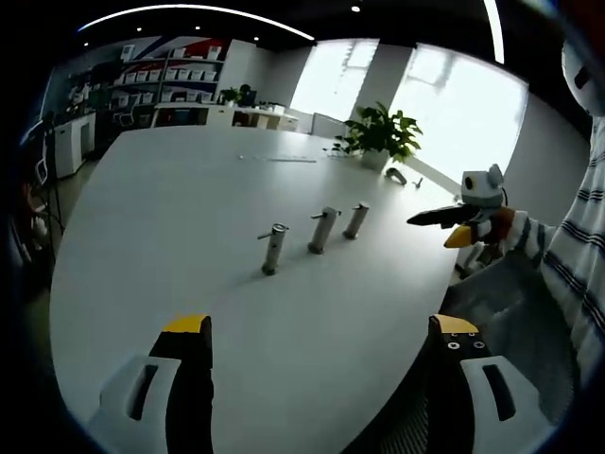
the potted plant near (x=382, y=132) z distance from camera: 34 inches
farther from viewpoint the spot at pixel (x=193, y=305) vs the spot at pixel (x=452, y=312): The spot at pixel (x=452, y=312)
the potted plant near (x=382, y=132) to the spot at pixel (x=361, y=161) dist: 8 inches
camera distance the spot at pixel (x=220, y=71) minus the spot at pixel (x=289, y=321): 122 inches
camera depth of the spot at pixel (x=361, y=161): 39 inches
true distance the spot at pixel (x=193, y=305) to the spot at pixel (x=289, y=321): 4 inches
